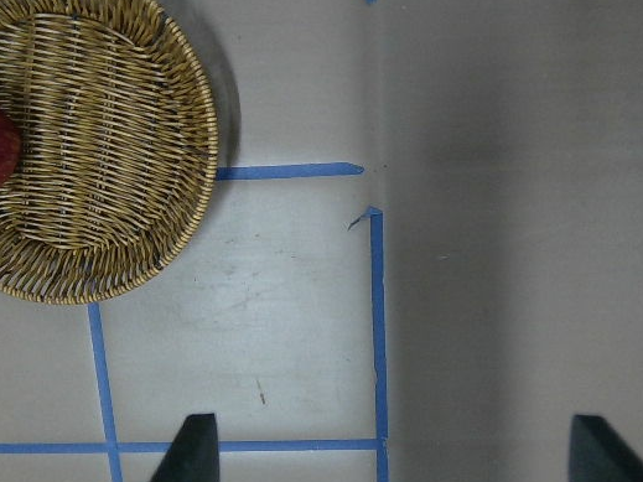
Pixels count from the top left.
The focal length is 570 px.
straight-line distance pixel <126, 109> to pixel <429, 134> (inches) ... 9.1
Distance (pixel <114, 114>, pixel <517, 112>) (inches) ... 12.0
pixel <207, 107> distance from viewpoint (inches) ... 15.8
